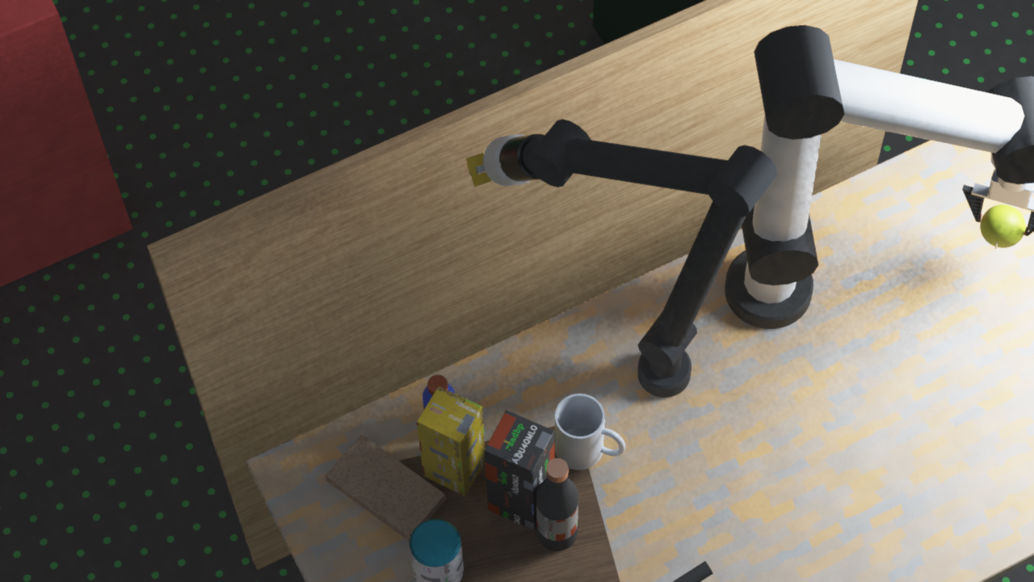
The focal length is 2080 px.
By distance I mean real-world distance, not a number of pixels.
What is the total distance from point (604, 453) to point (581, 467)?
0.042 m

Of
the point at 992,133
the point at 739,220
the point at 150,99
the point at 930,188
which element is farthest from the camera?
the point at 150,99

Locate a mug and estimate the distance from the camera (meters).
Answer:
[582,432], 3.160 meters

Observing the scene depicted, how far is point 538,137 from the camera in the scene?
2.857m

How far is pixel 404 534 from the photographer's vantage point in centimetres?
307.1

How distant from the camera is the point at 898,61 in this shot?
3621 mm

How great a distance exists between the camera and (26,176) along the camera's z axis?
4096 millimetres

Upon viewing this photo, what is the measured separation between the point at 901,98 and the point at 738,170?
12.95 inches

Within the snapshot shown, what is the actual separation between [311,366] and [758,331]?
761mm

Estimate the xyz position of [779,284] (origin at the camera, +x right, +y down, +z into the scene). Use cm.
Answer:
(39.8, -1.0, 314.5)

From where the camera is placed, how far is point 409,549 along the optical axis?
2.964 metres

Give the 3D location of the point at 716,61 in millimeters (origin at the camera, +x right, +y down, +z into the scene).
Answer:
(319, -367, 3314)

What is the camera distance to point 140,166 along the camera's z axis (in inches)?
177.16

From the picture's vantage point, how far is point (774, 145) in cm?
286.0

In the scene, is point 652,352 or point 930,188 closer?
point 652,352

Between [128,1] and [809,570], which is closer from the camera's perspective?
[809,570]

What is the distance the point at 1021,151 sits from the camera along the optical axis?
2877 mm

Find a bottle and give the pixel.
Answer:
(556, 508)

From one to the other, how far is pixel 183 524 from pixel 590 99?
138.5cm
